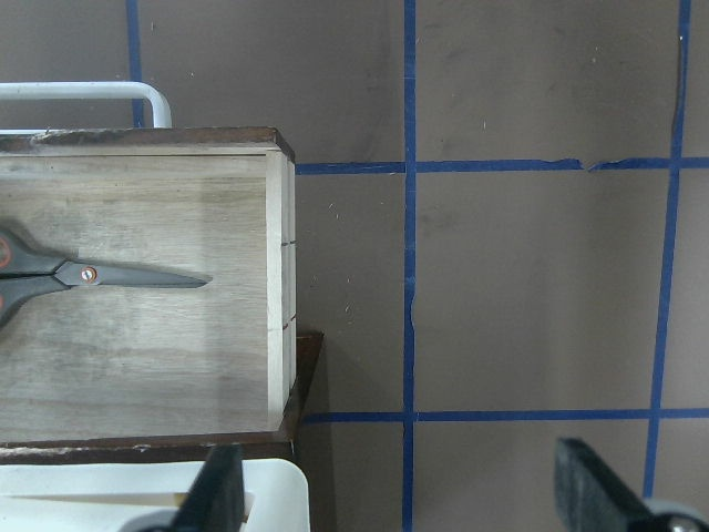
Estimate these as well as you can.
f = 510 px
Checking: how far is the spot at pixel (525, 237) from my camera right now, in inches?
18.7 inches

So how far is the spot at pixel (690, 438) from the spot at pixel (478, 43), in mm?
428 millimeters

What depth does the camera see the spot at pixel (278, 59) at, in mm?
453 millimeters

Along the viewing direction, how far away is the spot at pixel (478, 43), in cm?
44.9 centimeters

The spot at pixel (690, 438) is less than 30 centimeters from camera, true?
no

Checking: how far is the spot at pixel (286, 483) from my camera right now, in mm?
264 millimeters

